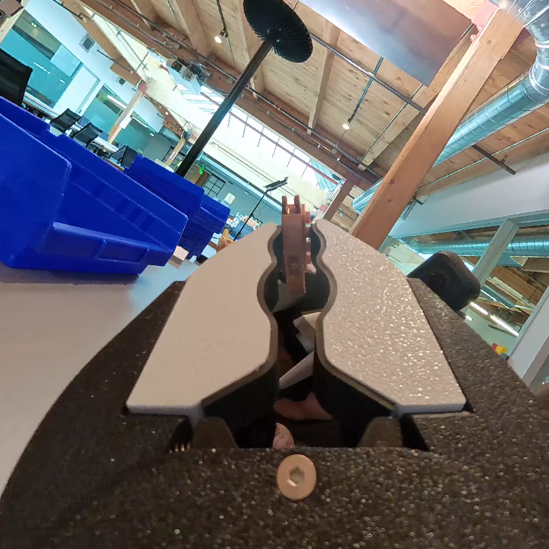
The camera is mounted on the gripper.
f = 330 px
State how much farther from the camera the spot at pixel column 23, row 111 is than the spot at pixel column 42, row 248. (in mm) about 197mm
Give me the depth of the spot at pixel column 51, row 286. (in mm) about 311mm
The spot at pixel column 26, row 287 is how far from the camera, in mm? about 286mm
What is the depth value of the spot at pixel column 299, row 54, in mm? about 1655mm
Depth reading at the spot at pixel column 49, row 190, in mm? about 279mm
